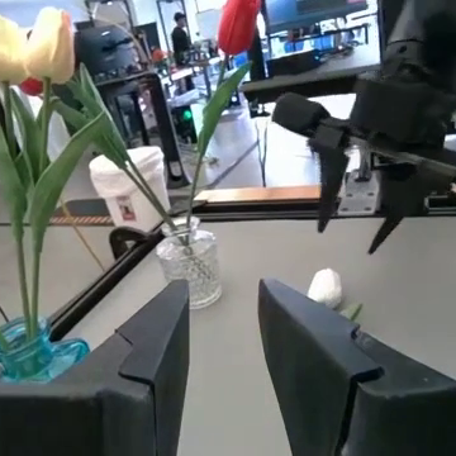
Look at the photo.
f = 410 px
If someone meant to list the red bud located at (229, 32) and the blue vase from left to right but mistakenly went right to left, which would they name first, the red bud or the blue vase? the red bud
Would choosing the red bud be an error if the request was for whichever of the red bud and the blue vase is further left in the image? yes
